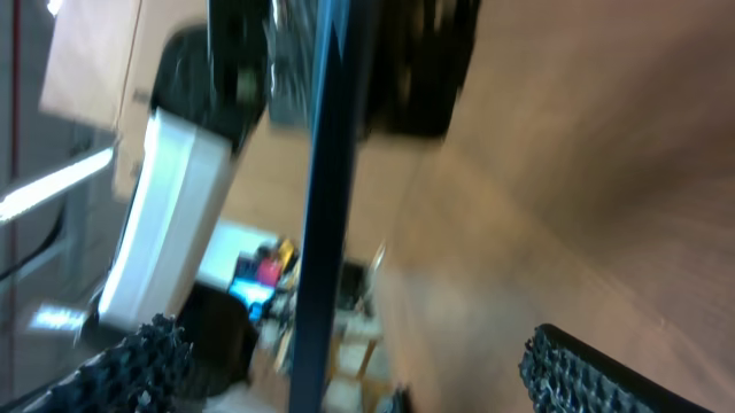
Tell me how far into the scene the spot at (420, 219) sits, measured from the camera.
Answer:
It's 31.3 in away.
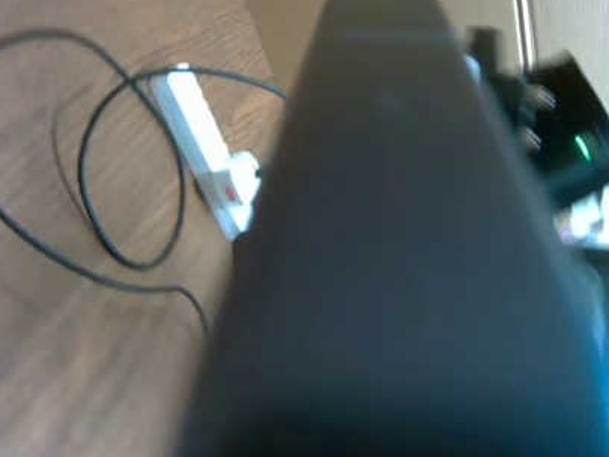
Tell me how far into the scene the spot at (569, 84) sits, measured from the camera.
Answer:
It's 8.4 in away.
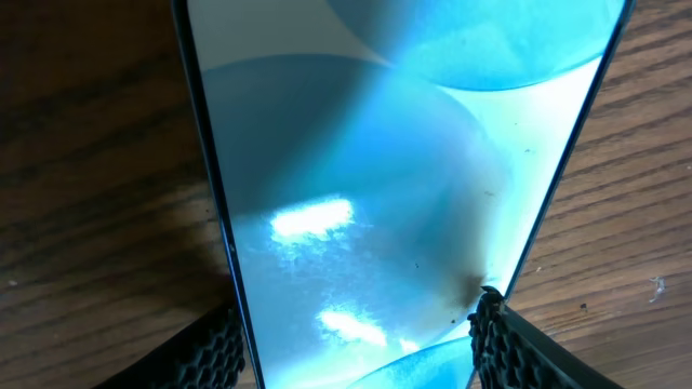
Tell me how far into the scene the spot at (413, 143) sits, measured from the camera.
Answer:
It's 2.9 in away.
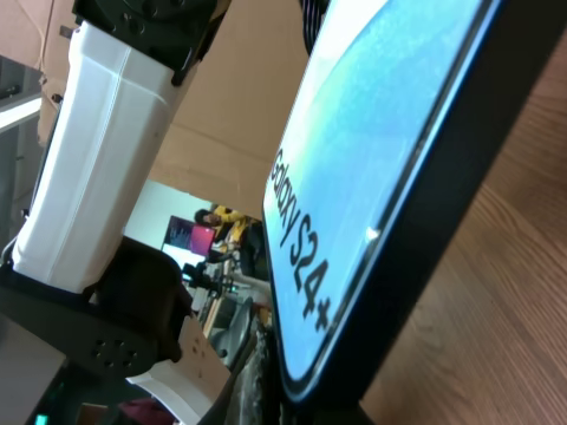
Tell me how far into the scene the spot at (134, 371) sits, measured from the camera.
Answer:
It's 12.0 in away.
